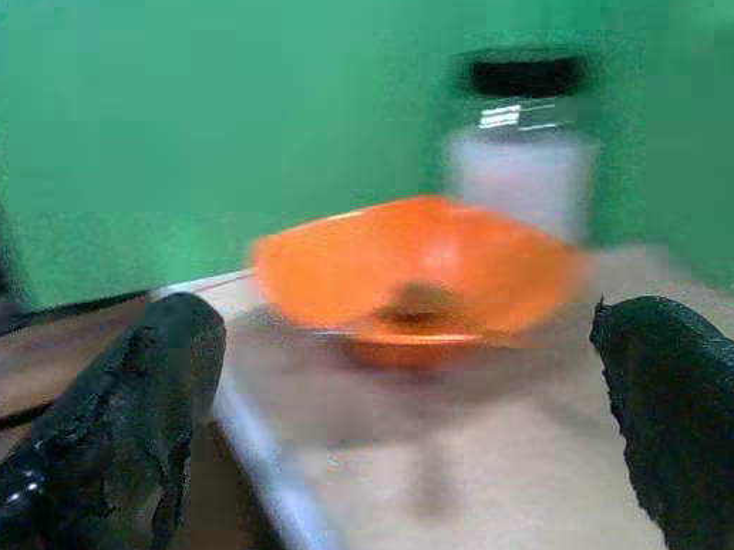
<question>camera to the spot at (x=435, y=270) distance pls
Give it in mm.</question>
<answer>Depth: 419 mm.</answer>
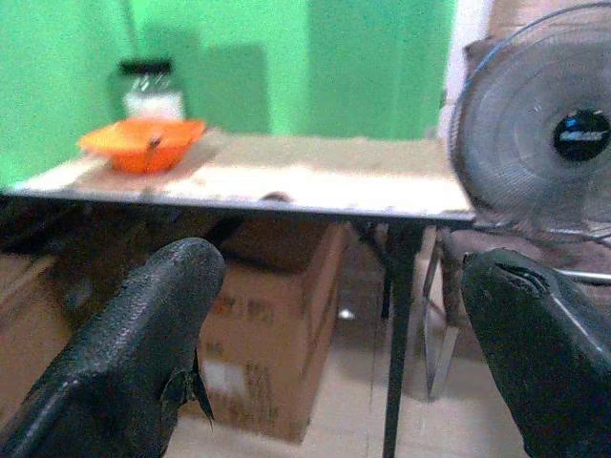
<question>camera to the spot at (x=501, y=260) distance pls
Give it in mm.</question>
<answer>Depth: 88 mm.</answer>
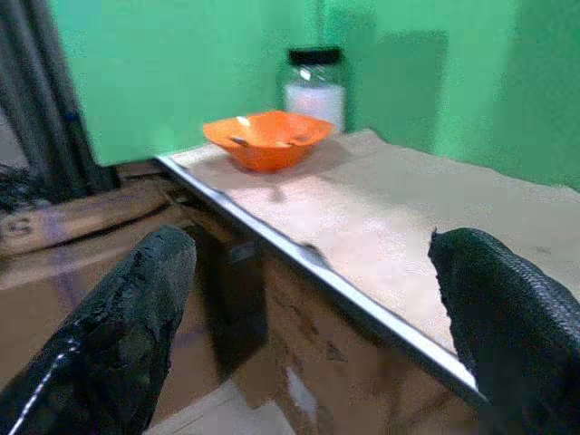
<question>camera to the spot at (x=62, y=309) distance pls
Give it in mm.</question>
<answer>Depth: 670 mm.</answer>
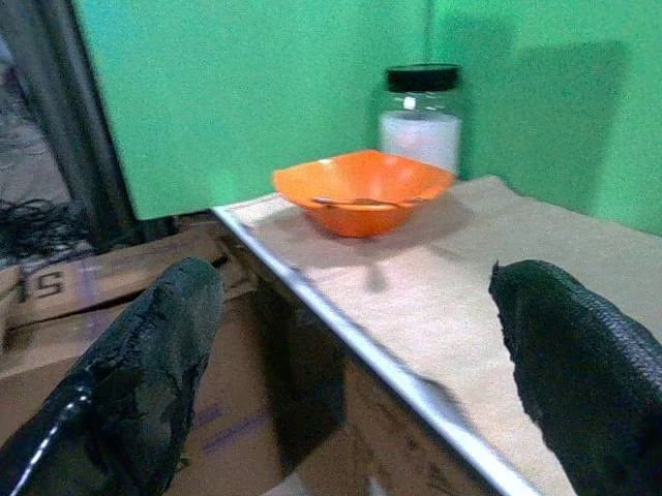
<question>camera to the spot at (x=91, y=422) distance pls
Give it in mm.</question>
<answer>Depth: 56 mm.</answer>
